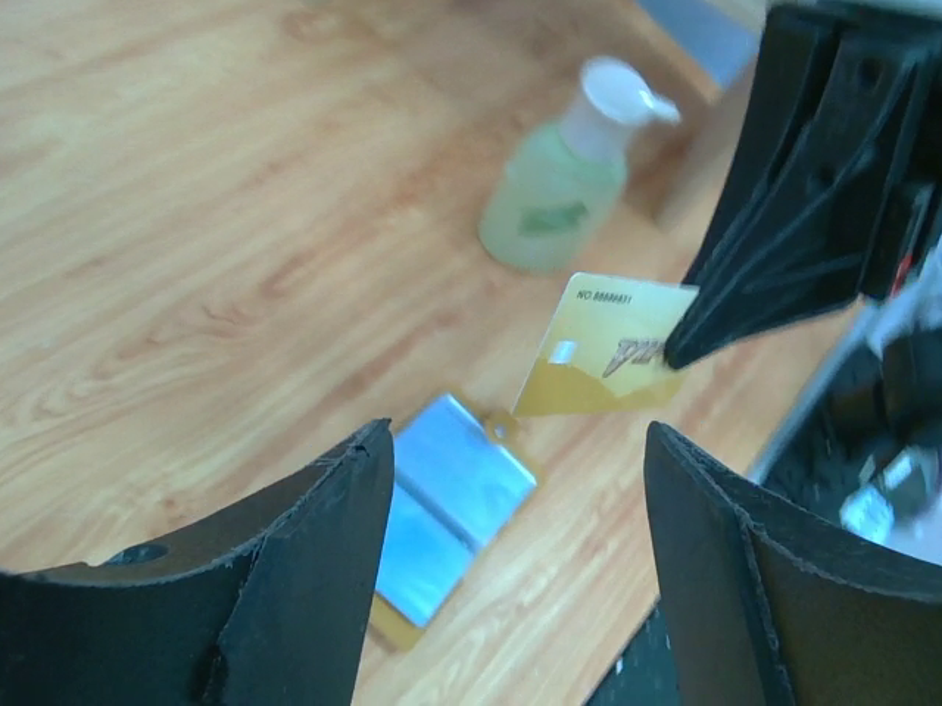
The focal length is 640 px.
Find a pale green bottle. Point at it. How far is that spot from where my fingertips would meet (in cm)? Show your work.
Where the fingertips would meet: pixel (517, 434), depth ≈ 14.9 cm
Pale green bottle: pixel (565, 172), depth ≈ 42.9 cm
Forward = object depth - fingertip depth = 42.9 - 14.9 = 28.0 cm
Right of the fingertips ≈ 3.0 cm
Down from the fingertips ≈ -14.3 cm
Total distance = sqrt(forward^2 + right^2 + down^2) = sqrt(28.0^2 + 3.0^2 + (-14.3)^2) = 31.6 cm
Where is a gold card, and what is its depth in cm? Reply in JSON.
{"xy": [601, 371], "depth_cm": 22.2}
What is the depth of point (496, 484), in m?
0.450
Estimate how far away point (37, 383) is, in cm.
38.8
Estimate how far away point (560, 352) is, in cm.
20.5
